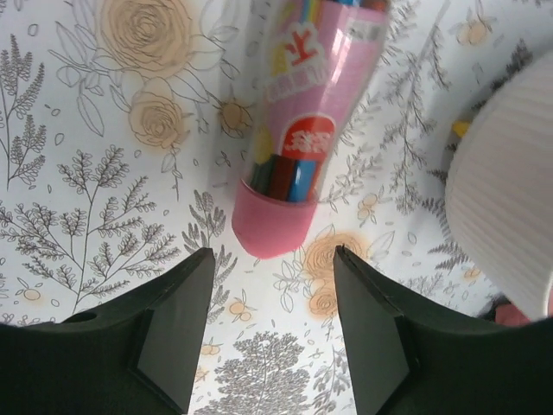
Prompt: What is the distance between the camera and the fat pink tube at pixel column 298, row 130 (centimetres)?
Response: It's roughly 13.9 cm from the lens.

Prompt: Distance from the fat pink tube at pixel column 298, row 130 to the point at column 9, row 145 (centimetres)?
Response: I'd say 14.1 cm.

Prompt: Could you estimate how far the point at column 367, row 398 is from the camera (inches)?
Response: Roughly 3.7 in.

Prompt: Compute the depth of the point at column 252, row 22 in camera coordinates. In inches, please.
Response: Approximately 6.1 in.

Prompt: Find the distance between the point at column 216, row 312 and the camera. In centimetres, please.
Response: Somewhere near 24.2 cm.

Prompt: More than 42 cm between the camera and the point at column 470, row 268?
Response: no

